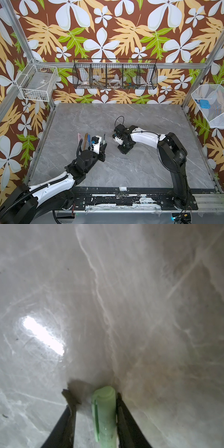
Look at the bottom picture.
Where does the light green cap near (104, 414) sit laterally compared with the fingertips?
0.7cm to the right
